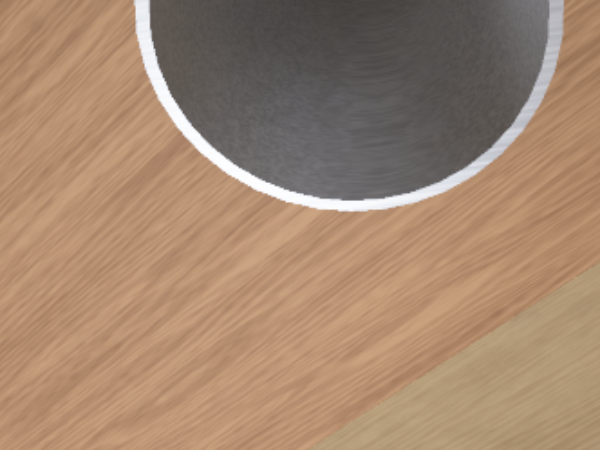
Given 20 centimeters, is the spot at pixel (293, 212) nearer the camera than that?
no
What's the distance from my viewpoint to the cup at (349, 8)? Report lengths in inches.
10.7
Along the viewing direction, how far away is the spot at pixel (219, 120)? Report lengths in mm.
204
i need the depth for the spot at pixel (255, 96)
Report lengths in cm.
21.9
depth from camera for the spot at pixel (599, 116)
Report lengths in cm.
29.6
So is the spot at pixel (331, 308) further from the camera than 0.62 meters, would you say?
no
